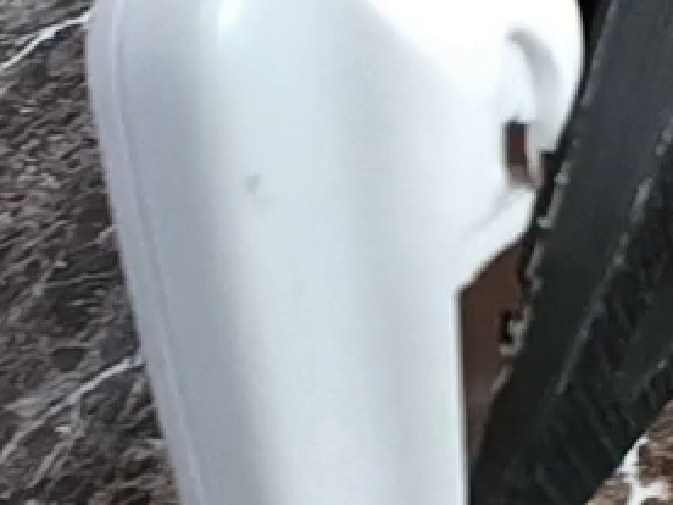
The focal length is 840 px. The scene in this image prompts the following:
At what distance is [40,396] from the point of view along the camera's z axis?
15.02 inches

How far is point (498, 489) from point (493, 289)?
1.7 centimetres

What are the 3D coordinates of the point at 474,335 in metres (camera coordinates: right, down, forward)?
(0.010, 0.006, 0.062)

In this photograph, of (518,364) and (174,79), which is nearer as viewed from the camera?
(174,79)

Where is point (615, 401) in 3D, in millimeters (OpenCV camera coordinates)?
(25, 13, 72)

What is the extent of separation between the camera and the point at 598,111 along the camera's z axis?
0.212 feet

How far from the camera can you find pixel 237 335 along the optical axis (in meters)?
0.051

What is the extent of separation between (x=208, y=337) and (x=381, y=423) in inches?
0.53

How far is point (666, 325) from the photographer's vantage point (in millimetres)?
79

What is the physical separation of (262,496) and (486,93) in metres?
0.032

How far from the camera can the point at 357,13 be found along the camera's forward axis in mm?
47

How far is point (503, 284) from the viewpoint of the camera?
0.209 feet

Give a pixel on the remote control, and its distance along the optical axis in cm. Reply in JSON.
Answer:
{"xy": [325, 352], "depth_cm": 5.3}

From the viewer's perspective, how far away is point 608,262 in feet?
0.207

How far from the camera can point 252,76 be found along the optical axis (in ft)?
0.150

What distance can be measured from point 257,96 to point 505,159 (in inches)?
0.87
